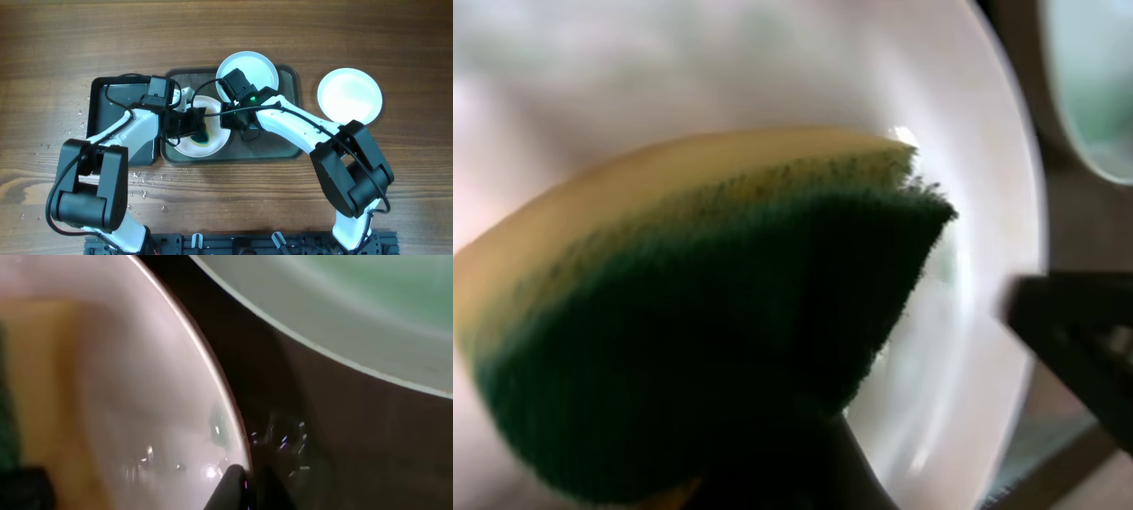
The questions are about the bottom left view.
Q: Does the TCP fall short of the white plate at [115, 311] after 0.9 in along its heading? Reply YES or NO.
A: YES.
